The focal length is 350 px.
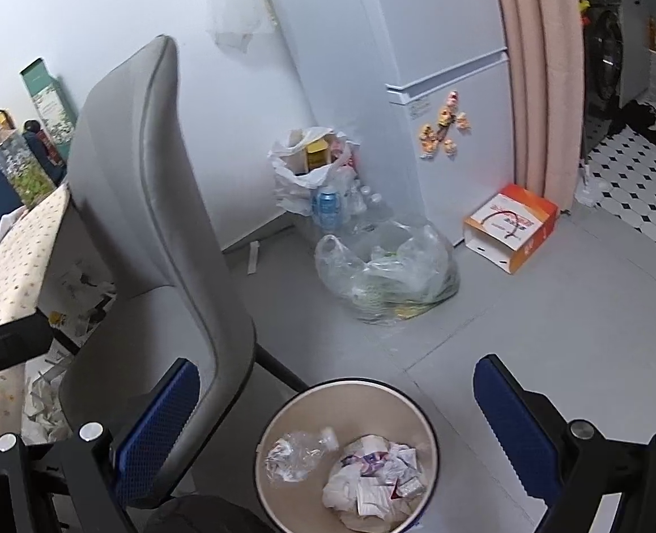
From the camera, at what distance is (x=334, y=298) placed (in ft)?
3.659

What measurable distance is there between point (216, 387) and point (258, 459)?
0.455ft

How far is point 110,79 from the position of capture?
501mm

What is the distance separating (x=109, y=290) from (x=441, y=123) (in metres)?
1.249

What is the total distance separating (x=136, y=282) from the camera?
70.4 centimetres

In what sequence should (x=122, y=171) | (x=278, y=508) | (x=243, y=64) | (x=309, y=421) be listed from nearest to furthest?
(x=278, y=508), (x=309, y=421), (x=122, y=171), (x=243, y=64)

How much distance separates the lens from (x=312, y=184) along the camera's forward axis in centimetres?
94.9

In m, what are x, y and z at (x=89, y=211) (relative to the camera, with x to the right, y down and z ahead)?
(-0.510, -0.114, 0.611)

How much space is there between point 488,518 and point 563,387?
1.210 ft

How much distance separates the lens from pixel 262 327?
44.39 inches

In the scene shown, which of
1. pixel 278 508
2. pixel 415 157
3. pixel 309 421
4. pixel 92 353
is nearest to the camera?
pixel 278 508

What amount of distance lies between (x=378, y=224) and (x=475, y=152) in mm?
374

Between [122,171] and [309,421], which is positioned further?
[122,171]

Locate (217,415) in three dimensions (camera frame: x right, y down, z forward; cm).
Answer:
(-17.7, 23.9, 50.4)

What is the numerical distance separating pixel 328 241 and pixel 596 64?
1441mm

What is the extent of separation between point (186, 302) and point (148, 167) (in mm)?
190

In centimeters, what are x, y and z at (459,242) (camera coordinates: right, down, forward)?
(43.8, -7.8, 110.1)

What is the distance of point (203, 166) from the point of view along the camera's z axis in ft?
3.710

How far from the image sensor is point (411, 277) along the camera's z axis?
850mm

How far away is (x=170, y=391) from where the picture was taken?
8.9 cm

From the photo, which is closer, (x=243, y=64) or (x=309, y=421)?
(x=309, y=421)

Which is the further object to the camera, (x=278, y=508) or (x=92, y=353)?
(x=92, y=353)

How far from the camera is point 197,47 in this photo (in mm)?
892
